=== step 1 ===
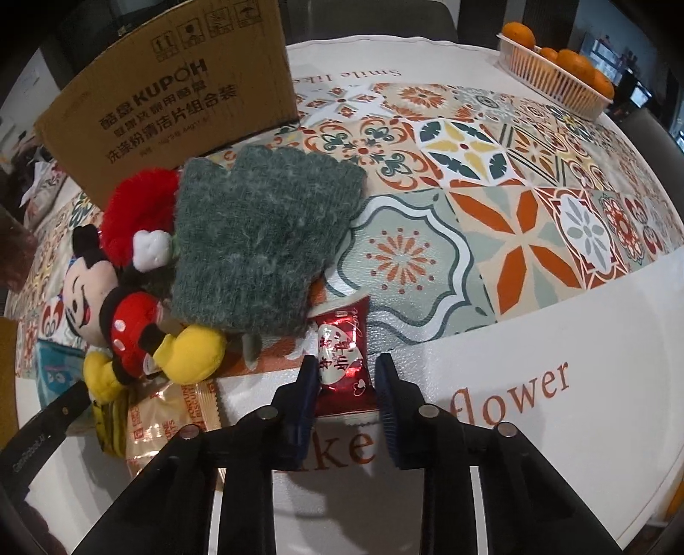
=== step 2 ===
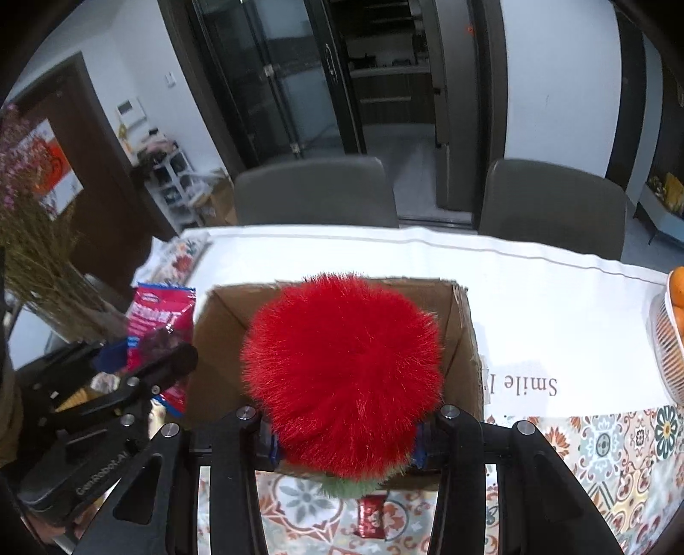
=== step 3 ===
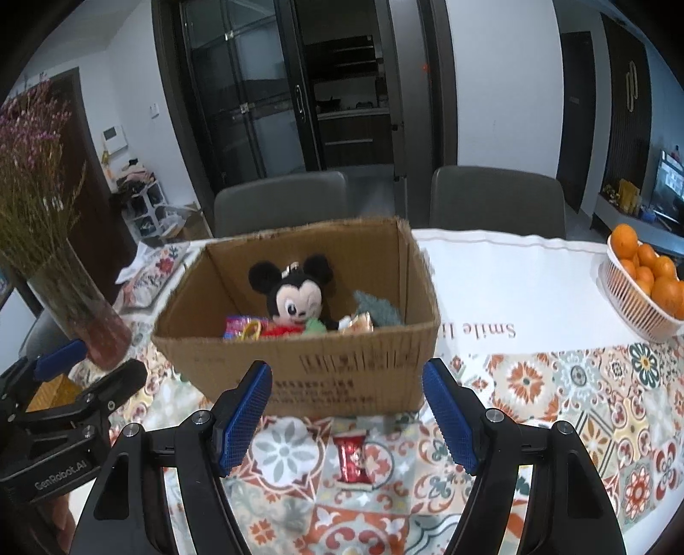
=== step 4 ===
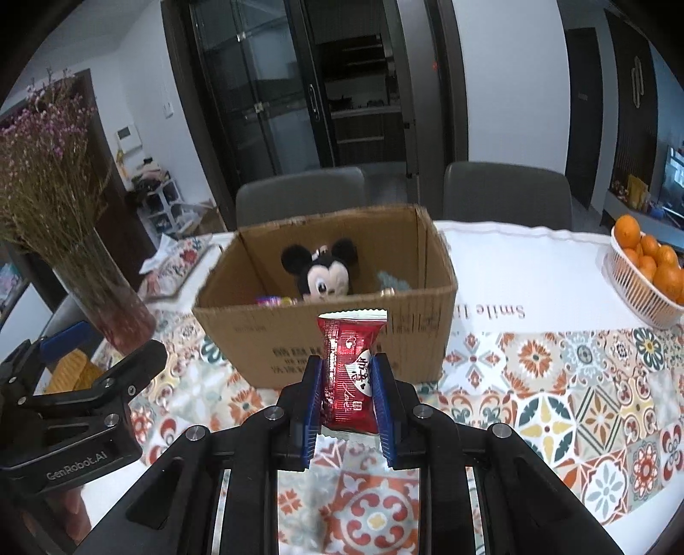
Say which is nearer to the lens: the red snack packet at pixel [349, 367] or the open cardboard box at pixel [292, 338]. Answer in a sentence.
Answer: Of the red snack packet at pixel [349, 367] and the open cardboard box at pixel [292, 338], the camera is closer to the red snack packet.
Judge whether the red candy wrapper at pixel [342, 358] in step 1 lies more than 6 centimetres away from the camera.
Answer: yes
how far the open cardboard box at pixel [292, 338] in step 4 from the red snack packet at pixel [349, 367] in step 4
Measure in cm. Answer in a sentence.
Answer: The open cardboard box at pixel [292, 338] in step 4 and the red snack packet at pixel [349, 367] in step 4 sit about 12.6 centimetres from each other.
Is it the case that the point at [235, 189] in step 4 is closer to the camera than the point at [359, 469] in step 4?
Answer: no
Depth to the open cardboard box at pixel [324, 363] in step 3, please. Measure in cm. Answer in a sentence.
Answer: In camera coordinates, the open cardboard box at pixel [324, 363] in step 3 has a depth of 18.2 centimetres.
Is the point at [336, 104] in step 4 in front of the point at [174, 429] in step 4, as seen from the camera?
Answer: no
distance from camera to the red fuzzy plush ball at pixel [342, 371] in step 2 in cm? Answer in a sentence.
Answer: The red fuzzy plush ball at pixel [342, 371] in step 2 is at a depth of 8.0 centimetres.
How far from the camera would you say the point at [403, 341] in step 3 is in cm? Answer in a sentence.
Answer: The point at [403, 341] in step 3 appears at a camera distance of 16.5 centimetres.
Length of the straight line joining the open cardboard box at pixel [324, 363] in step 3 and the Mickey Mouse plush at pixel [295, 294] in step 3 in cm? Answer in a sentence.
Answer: distance from the open cardboard box at pixel [324, 363] in step 3 to the Mickey Mouse plush at pixel [295, 294] in step 3 is roughly 10.9 centimetres
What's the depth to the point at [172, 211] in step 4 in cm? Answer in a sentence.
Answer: The point at [172, 211] in step 4 is at a depth of 149.0 centimetres.
